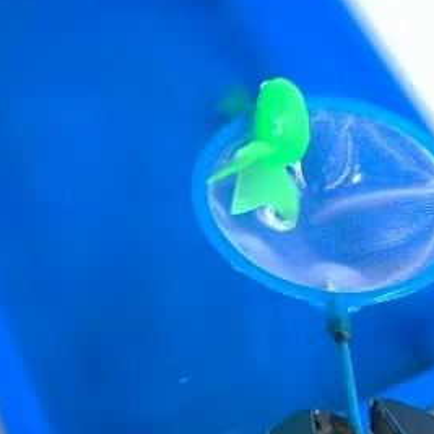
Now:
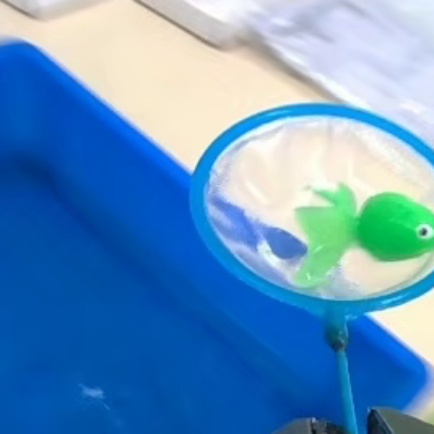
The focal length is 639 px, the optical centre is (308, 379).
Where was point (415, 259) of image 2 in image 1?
moved
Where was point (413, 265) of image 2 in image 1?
moved
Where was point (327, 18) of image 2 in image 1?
out of view
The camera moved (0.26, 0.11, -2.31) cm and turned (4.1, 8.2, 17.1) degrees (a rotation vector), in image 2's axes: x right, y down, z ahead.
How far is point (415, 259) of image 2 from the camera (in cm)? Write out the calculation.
Same point in image 1: it moved, so can't triangulate
Depth by eye ≈ 17.4 cm
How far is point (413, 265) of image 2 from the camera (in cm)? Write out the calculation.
Same point in image 1: it moved, so can't triangulate
Depth by eye ≈ 17.4 cm
